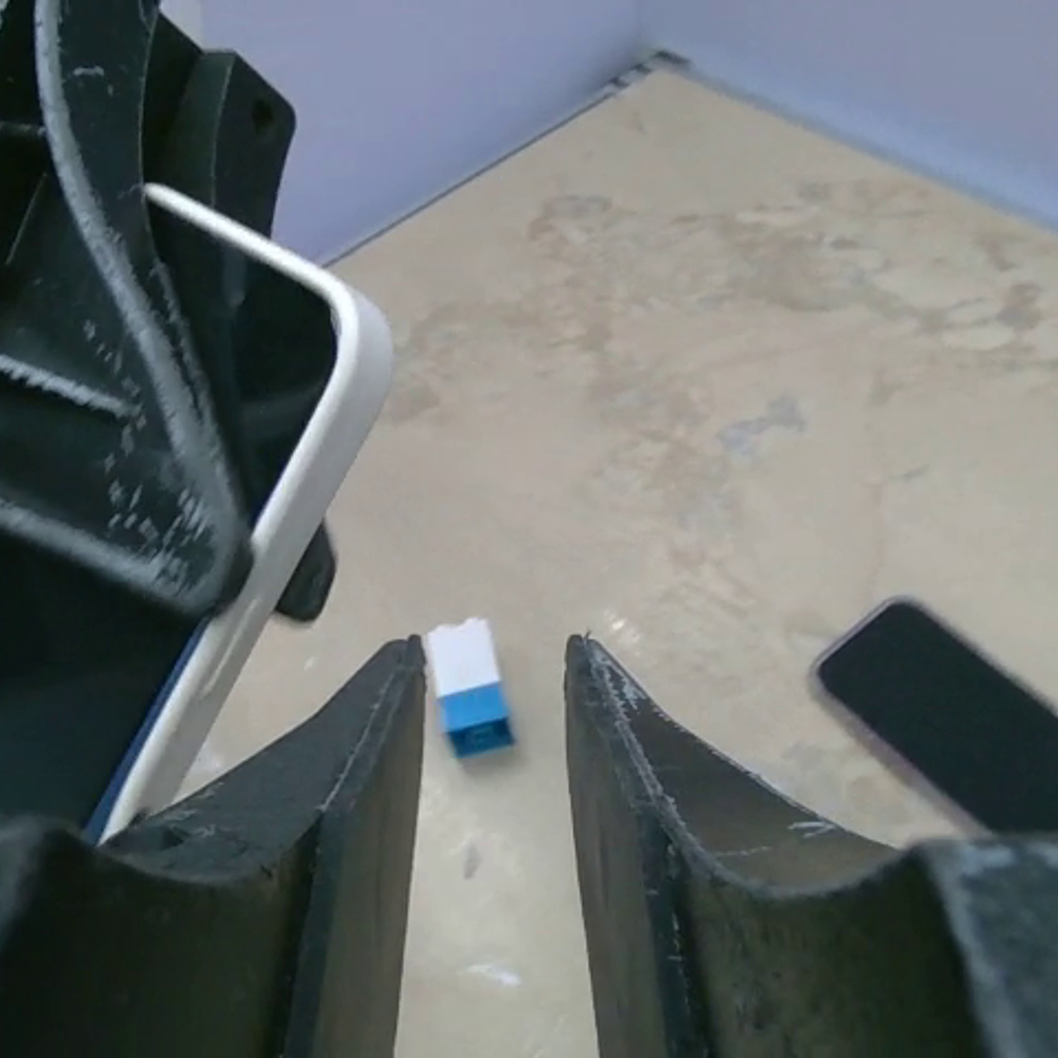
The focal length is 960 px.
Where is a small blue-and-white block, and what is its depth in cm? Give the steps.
Pixel: (463, 666)
Edge pixels: (454, 624), (482, 751)
Size in the image = sqrt((482 - 454)^2 + (751 - 624)^2) = 130 px
Physical size ≈ 6.4 cm
Depth = focal length * physical size / size in the image = 960 * 6.4 / 130 = 47.3 cm
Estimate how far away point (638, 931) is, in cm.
7.1
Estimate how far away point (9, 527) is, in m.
0.15
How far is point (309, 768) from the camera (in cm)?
9.2
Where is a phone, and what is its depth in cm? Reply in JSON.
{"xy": [977, 737], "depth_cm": 43.7}
